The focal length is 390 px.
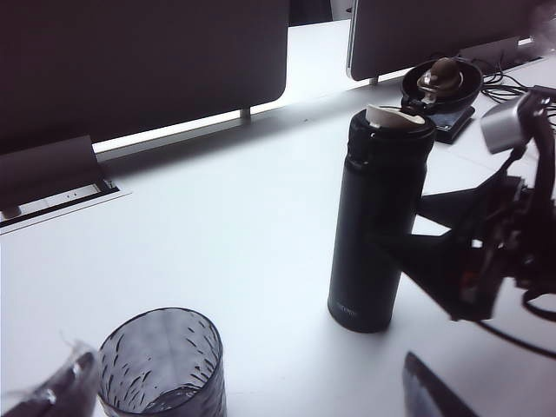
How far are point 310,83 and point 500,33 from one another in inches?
26.68

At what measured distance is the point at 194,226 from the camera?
51.8cm

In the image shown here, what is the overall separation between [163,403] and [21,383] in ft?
0.420

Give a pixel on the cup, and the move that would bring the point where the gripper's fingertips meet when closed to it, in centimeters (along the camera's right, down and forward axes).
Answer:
(162, 366), offset (-8.4, 8.2, 20.8)

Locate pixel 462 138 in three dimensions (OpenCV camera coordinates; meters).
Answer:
(0.344, -0.138, 0.769)

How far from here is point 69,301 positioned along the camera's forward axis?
408mm

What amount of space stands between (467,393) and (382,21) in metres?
0.855

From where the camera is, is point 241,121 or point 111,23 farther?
point 241,121

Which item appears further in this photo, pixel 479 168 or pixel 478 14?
pixel 478 14

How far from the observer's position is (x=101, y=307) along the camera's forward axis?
0.402 metres

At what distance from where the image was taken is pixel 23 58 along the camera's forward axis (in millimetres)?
541

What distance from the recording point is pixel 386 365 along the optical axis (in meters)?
0.352

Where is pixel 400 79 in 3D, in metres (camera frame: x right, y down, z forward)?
(0.319, -0.359, 1.093)

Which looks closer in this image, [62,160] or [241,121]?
[62,160]

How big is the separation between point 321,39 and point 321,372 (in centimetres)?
143.5

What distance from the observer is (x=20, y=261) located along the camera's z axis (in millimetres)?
456

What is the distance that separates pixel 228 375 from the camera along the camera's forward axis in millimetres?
341

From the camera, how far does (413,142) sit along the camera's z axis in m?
0.273
